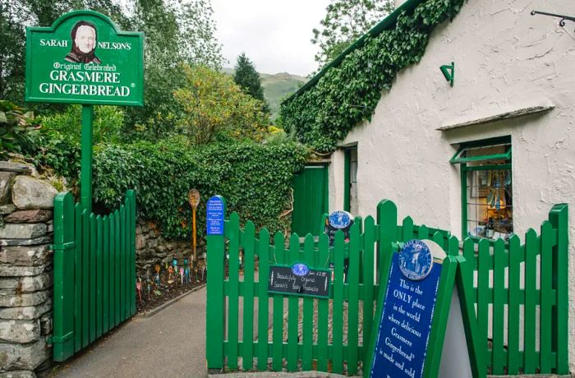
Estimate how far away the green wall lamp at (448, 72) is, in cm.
494.1
